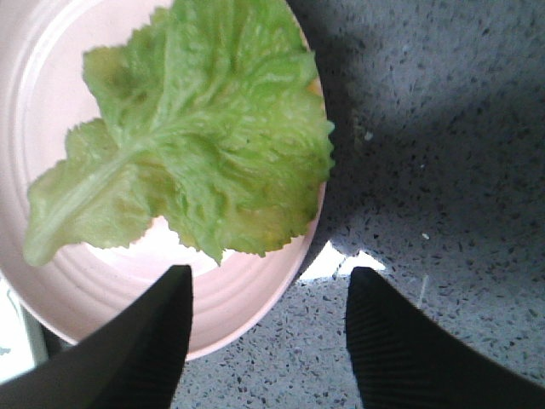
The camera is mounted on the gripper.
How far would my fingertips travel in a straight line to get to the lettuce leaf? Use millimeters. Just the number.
78
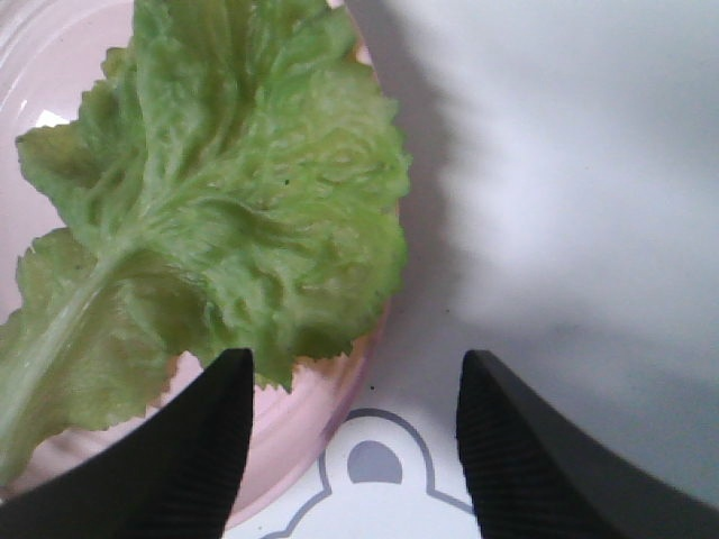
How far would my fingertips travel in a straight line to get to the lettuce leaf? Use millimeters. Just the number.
68
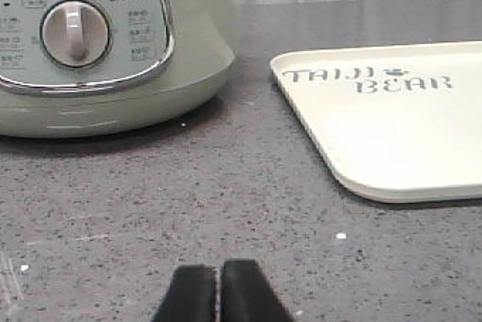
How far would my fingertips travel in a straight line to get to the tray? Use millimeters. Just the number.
406
